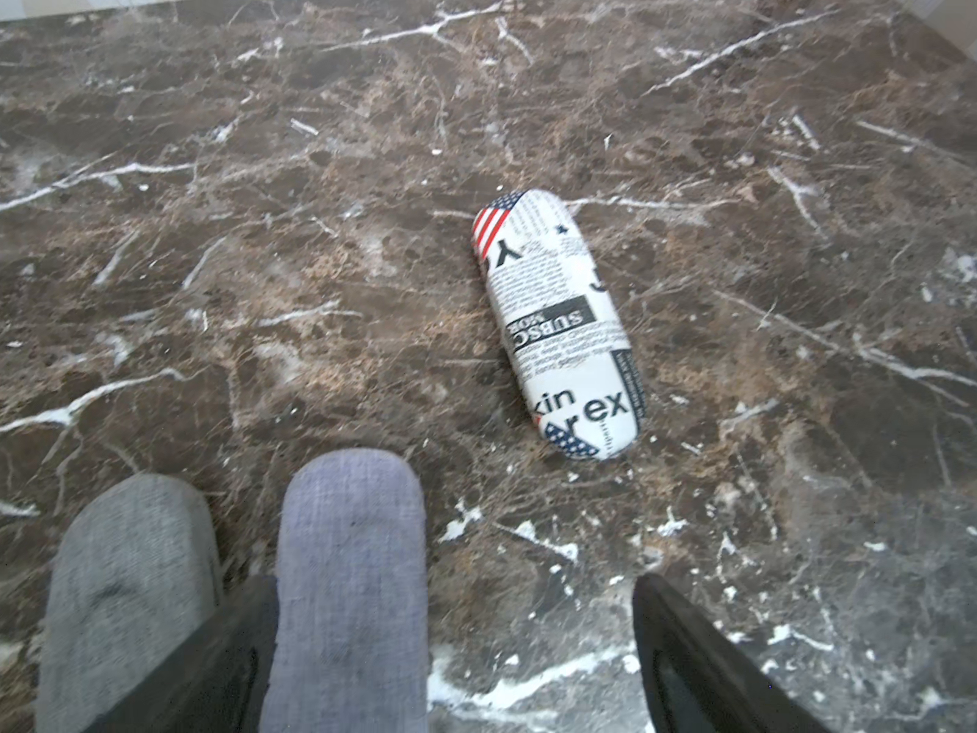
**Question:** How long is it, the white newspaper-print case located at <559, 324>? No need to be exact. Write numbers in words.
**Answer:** Six inches

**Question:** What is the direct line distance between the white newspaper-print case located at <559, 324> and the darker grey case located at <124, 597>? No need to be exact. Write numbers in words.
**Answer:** Nine inches

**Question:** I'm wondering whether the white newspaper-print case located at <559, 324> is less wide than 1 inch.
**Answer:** No

